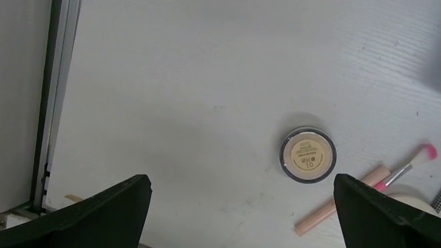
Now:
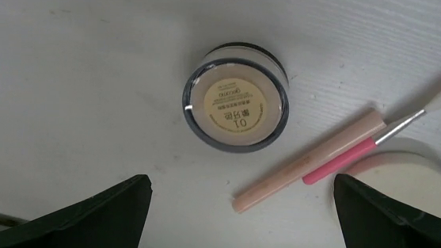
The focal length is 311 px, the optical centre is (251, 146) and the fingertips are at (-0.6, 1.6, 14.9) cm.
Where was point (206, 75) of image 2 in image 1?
[294, 137]
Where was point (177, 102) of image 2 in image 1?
[270, 158]
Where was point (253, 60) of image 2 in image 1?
[319, 132]
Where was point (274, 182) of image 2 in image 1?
[324, 211]
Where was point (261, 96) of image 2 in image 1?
[322, 150]
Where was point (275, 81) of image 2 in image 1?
[330, 142]
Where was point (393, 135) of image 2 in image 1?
[395, 179]
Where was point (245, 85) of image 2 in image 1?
[314, 143]
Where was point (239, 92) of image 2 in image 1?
[311, 147]
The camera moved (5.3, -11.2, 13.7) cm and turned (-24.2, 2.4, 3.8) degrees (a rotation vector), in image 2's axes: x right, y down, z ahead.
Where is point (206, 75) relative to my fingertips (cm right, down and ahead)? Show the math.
Same point in image 1: (294, 137)
Lens distortion: small
Corrected for the turn = (294, 137) rotated by (24.2, -2.4, -3.8) degrees = (279, -7)
Shift in y = -7 - 75 = -82 px
Pixels from centre = -7 - 146 = -153 px
Depth = (focal length * move down - pixels from centre * move ahead) / shift = (311 * (-11.2) - (-153) * 13.7) / (-82) = (-3483.2 - (-2096.1)) / (-82) = -1387.1 / (-82) = 16.9 cm
Right of the camera = (x - centre x) * depth / focal length = (206 - 251) * 16.9 / 311 = -2.4 cm
Down from the camera = (y - centre y) * depth / focal length = (75 - 146) * 16.9 / 311 = -3.9 cm
From the fingertips = (right, down, depth) - fingertips = (-2.4, -3.9, 16.9) - (-0.6, 1.6, 14.9) = (-1.8, -5.5, 2.0) cm
If I closed now, would that point be between the fingertips? no
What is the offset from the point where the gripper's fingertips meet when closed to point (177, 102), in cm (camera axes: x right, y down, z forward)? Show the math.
Same point in image 1: (270, 158)
Lens distortion: small
Corrected for the turn = (270, 158) rotated by (24.2, -2.4, -3.8) degrees = (254, 20)
Shift in y = 20 - 102 = -82 px
Pixels from centre = 20 - 146 = -126 px
Depth = (focal length * move down - pixels from centre * move ahead) / shift = (311 * (-11.2) - (-126) * 13.7) / (-82) = (-3483.2 - (-1726.2)) / (-82) = -1757 / (-82) = 21.4 cm
Right of the camera = (x - centre x) * depth / focal length = (177 - 251) * 21.4 / 311 = -5.1 cm
Down from the camera = (y - centre y) * depth / focal length = (102 - 146) * 21.4 / 311 = -3.0 cm
From the fingertips = (right, down, depth) - fingertips = (-5.1, -3.0, 21.4) - (-0.6, 1.6, 14.9) = (-4.5, -4.6, 6.5) cm
If I closed now, would that point be between the fingertips? no
